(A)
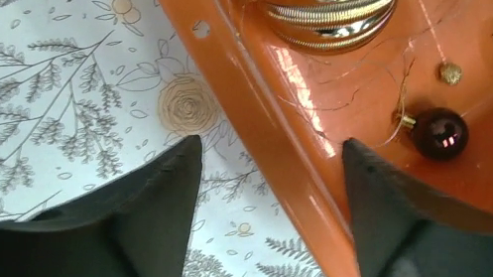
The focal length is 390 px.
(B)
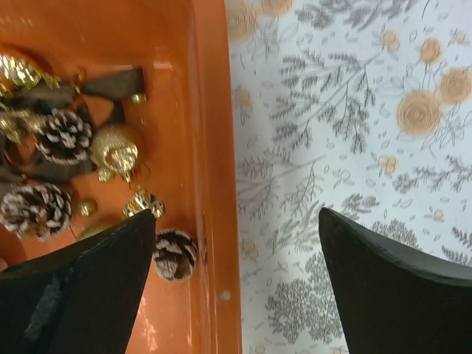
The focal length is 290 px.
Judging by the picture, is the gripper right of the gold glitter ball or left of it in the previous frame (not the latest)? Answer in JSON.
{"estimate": "left"}

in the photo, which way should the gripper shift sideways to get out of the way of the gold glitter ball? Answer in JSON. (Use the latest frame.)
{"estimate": "right"}

